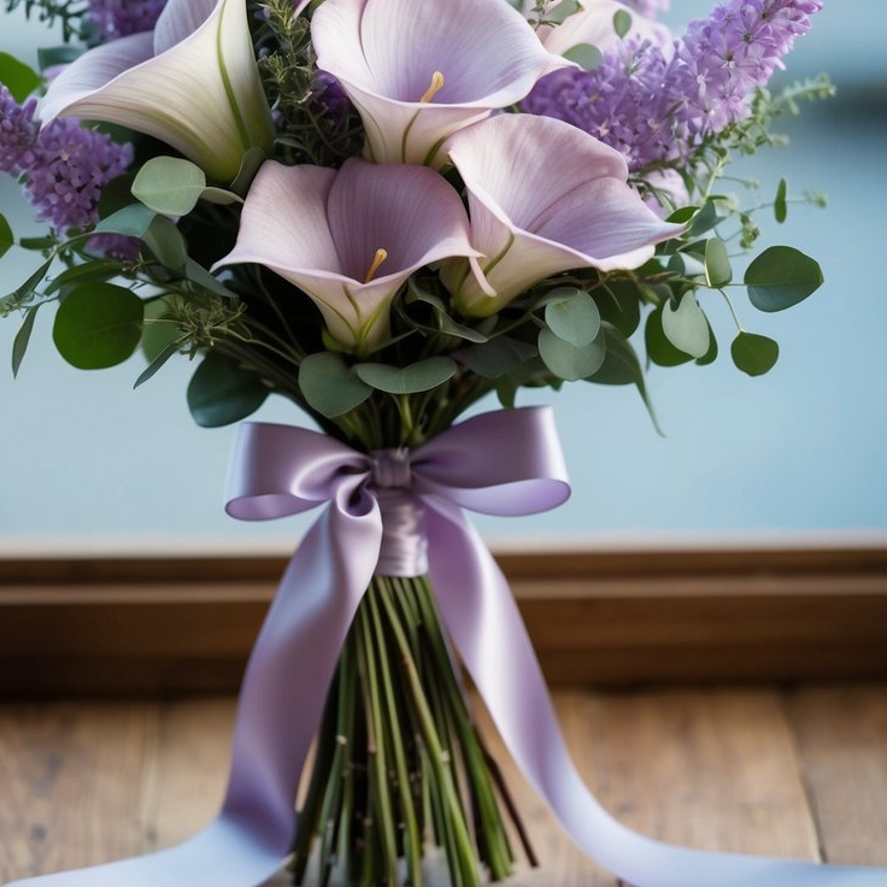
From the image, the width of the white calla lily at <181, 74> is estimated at 7.0 cm.
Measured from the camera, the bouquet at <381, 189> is 73.4 cm away.
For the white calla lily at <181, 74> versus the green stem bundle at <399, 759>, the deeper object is the green stem bundle.
